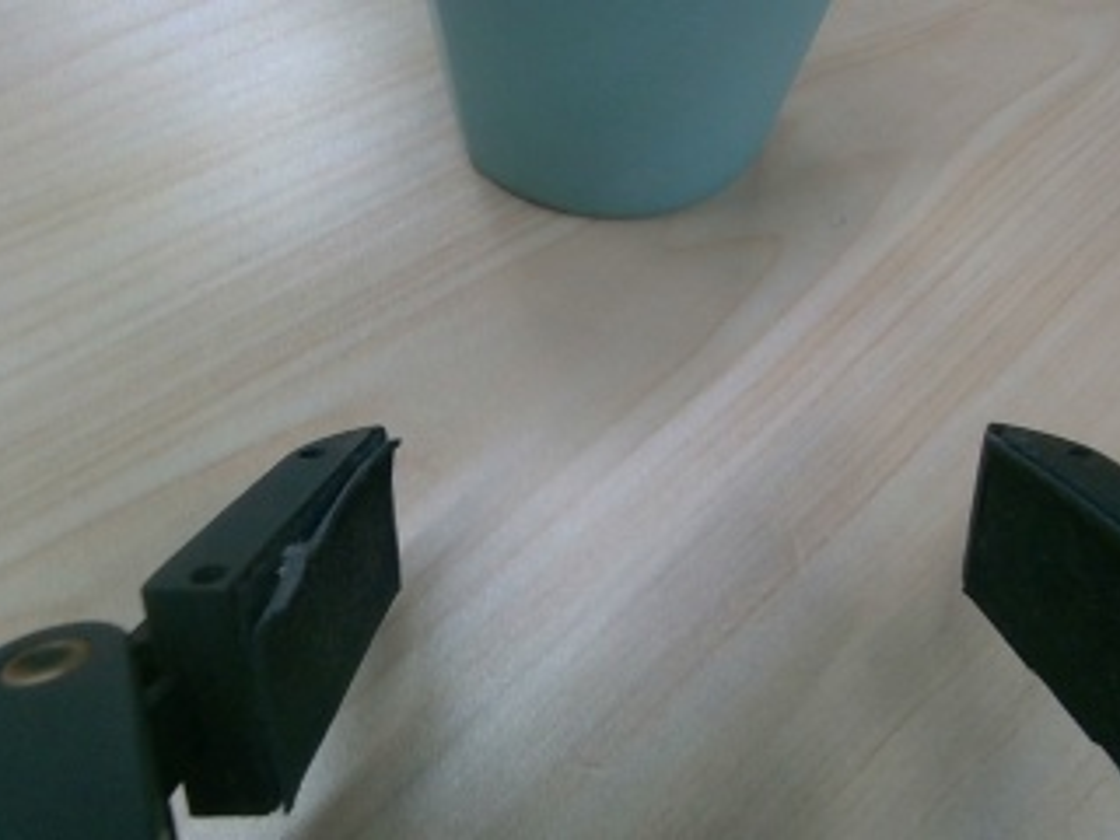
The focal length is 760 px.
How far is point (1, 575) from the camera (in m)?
0.11
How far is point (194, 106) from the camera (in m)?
0.15
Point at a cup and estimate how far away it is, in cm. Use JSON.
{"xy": [617, 92], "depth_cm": 13.0}
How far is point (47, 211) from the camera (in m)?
0.14
